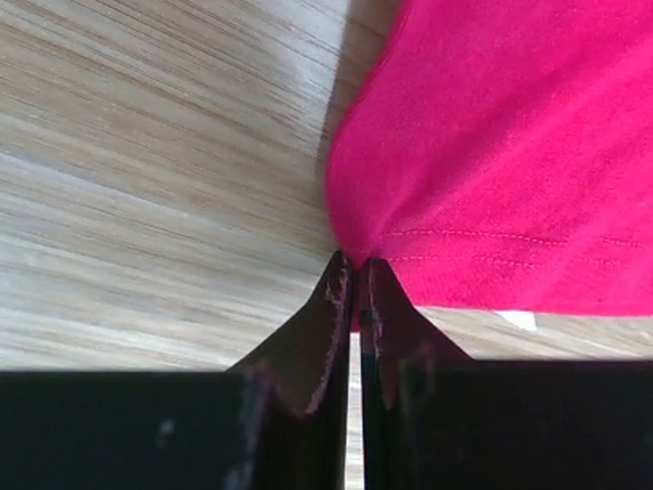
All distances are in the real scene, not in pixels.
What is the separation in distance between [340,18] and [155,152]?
0.043 m

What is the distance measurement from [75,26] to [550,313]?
152 millimetres

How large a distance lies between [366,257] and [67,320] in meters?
0.067

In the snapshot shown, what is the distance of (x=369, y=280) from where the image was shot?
129mm

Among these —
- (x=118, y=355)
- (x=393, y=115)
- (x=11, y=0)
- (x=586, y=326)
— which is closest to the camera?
(x=11, y=0)

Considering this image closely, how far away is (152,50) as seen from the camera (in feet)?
0.358

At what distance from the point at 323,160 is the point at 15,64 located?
59mm

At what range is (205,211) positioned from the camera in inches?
5.23

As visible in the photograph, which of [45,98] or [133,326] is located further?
[133,326]

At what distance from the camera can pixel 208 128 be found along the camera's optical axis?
0.121 m

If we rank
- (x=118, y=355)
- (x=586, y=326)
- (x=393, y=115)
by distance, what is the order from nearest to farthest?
(x=393, y=115) < (x=118, y=355) < (x=586, y=326)

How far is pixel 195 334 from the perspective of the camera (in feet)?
0.504

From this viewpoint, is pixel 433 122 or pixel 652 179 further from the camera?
pixel 652 179

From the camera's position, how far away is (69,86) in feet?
0.359

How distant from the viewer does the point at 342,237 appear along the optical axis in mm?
146

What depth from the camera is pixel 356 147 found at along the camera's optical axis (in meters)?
0.133

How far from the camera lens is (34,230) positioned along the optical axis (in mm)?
125

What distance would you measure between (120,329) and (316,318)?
0.197ft

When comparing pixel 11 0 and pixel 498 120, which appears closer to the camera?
pixel 11 0

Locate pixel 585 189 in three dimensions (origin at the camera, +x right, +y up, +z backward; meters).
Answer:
(0.068, 0.015, -0.158)

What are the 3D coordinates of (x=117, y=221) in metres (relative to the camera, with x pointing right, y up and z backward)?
(-0.042, 0.005, -0.129)

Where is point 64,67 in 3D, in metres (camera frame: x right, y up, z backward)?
(-0.044, 0.030, -0.107)
